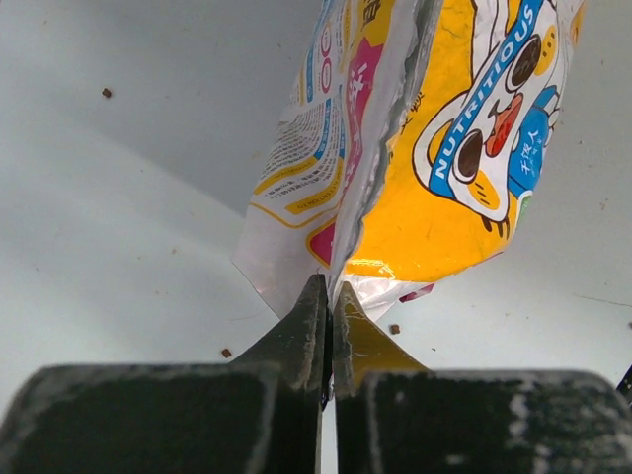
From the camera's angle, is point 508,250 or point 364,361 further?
point 508,250

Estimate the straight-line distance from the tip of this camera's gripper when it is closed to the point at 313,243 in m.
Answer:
0.019

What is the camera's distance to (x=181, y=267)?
0.419m

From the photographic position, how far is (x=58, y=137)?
0.440 metres

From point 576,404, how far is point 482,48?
0.511ft

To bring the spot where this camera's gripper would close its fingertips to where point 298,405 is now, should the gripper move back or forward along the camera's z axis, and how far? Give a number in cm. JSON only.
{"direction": "back", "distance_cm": 10.3}

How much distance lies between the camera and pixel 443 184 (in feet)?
0.550

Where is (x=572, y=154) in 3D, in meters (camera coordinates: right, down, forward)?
(0.224, -0.072, 0.358)

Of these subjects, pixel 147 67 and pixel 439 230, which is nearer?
pixel 439 230

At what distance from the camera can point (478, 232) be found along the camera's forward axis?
17.5 centimetres

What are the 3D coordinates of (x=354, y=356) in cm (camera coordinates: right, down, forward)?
(0.7, 2.3, 8.1)

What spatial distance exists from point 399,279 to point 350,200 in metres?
0.043

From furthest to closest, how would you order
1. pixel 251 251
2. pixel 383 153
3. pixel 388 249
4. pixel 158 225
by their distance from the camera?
pixel 158 225
pixel 251 251
pixel 388 249
pixel 383 153

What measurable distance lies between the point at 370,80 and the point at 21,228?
0.450 m

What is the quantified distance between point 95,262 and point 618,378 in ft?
1.643

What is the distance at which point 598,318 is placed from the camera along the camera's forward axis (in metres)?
0.355

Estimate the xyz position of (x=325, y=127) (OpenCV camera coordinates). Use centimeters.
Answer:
(0.4, -4.7, 18.4)

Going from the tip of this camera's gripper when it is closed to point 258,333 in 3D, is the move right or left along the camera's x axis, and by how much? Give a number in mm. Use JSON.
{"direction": "left", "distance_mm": 60}

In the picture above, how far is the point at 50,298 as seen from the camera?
0.443 m

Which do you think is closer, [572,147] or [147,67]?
[572,147]

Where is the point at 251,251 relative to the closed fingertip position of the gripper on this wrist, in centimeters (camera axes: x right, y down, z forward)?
(-3.2, -1.2, 2.8)

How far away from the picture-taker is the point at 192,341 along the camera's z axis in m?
0.418

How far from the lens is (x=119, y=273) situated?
1.411ft

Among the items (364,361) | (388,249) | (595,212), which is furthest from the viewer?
(595,212)

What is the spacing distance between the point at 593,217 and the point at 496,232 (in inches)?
9.34

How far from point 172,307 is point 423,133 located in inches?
13.38

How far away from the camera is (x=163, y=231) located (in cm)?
42.2
